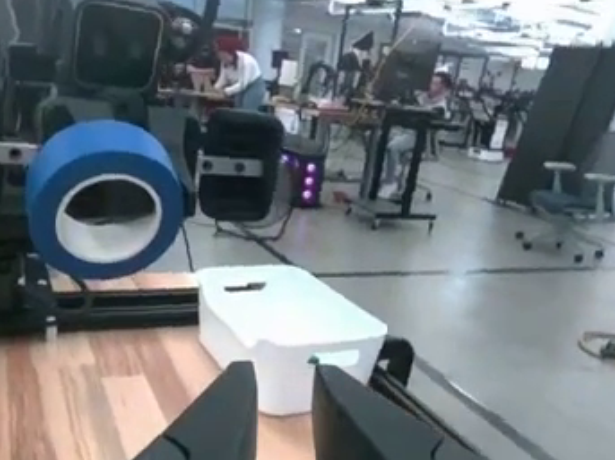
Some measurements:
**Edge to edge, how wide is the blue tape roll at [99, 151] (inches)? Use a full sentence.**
From the image, the width of the blue tape roll at [99, 151] is estimated at 2.3 inches.

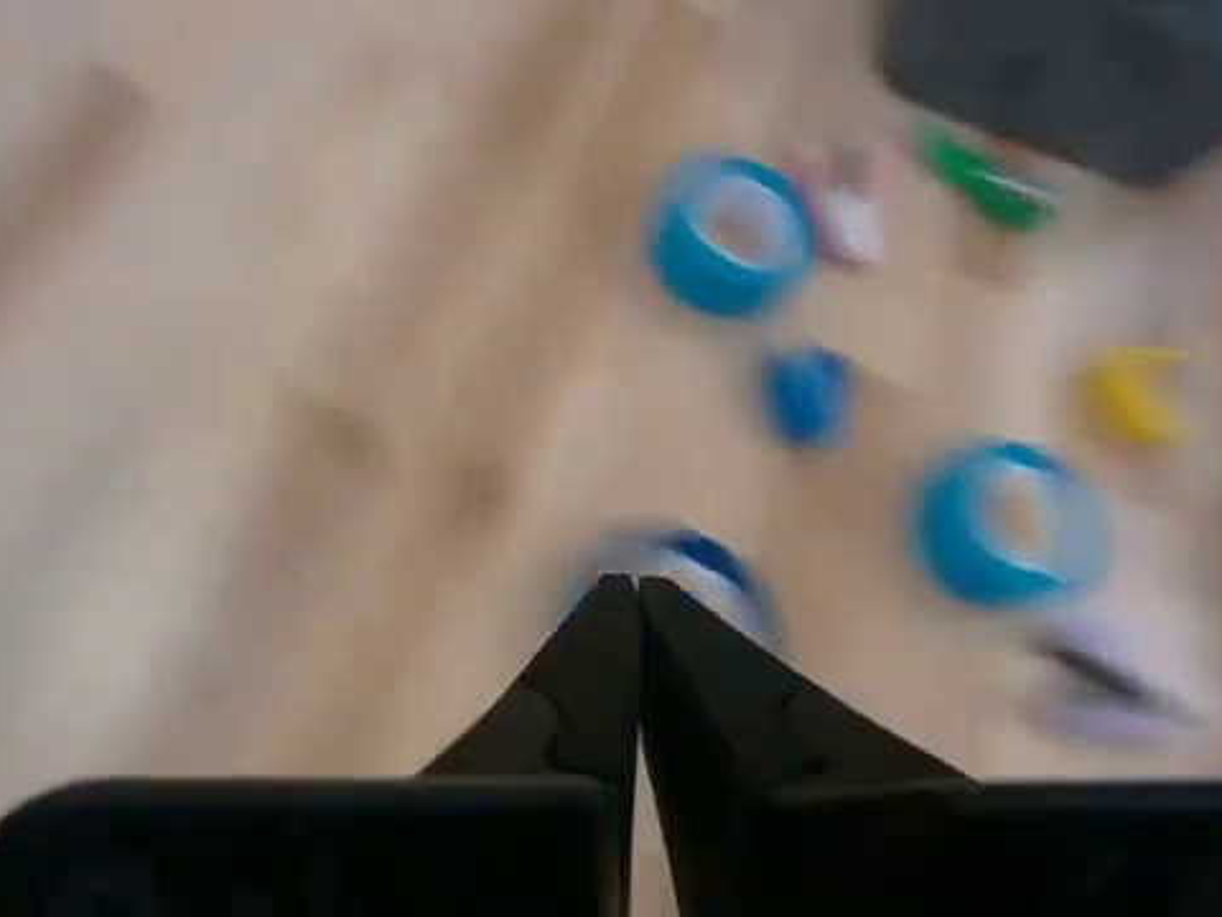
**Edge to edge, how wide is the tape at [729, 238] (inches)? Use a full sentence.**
From the image, the width of the tape at [729, 238] is estimated at 2.5 inches.

